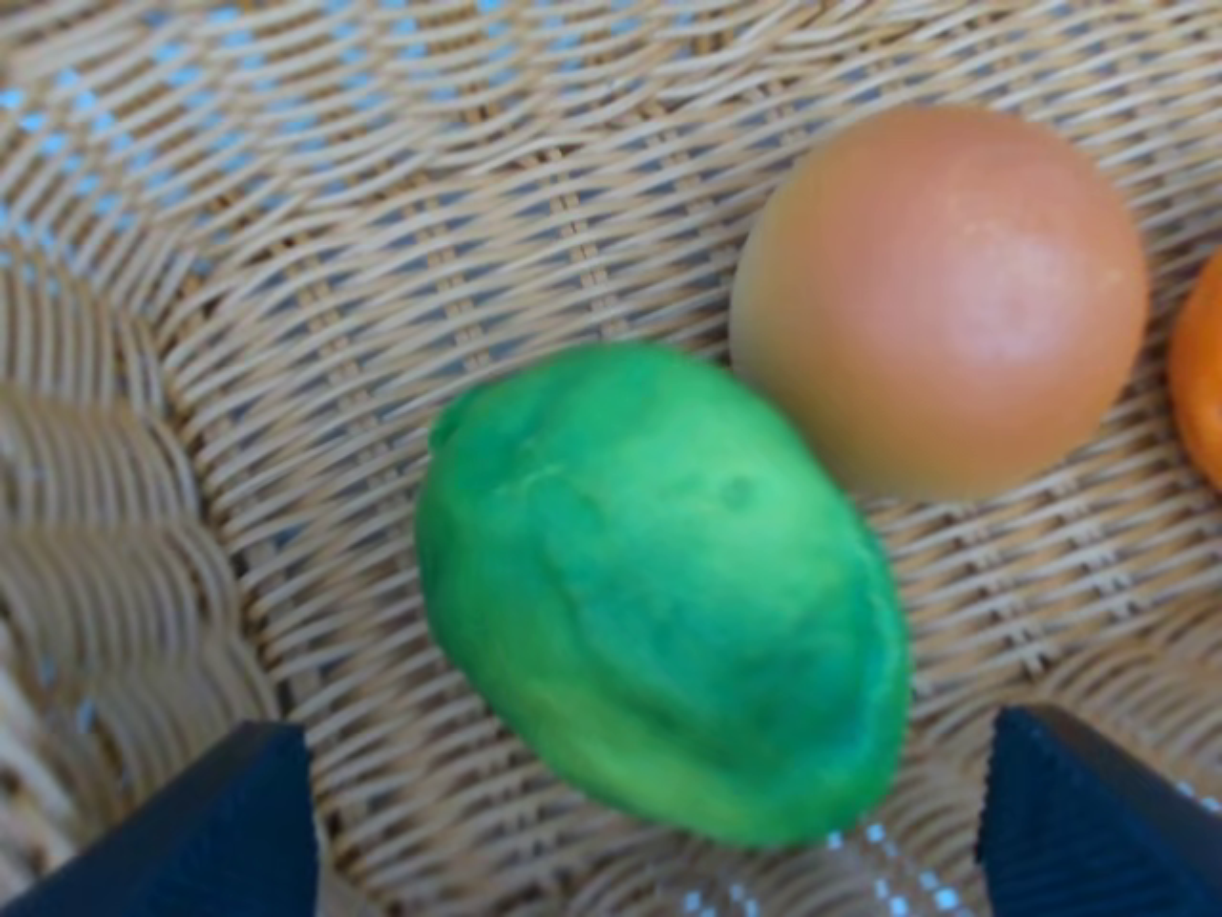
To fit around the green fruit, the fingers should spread 2.1 inches.
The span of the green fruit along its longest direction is 3.1 inches.
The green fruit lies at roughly 5.6 inches from the camera.
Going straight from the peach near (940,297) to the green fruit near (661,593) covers 2.6 inches.
